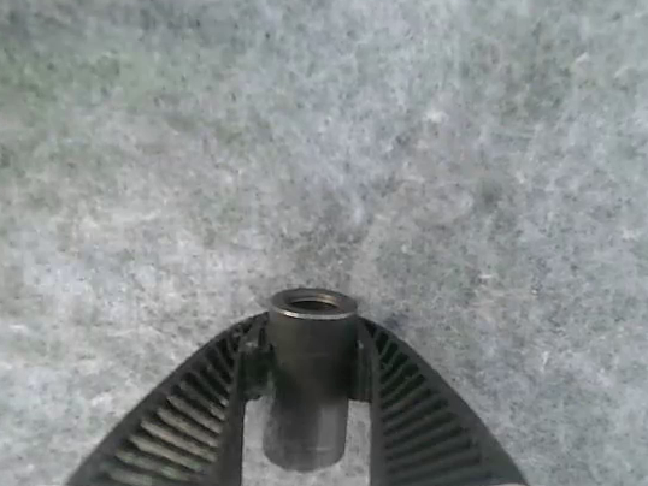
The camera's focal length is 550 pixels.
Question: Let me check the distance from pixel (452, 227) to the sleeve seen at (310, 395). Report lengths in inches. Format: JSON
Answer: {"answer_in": 2.0}

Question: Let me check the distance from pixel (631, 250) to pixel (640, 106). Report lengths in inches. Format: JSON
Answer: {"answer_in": 1.3}

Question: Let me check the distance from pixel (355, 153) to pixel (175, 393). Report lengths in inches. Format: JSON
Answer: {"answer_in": 2.5}

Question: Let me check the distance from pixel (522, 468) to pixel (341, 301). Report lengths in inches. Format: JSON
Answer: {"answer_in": 2.6}

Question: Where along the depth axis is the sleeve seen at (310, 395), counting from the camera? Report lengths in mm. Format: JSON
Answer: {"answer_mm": 112}

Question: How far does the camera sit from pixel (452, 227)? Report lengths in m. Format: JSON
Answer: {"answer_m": 0.128}

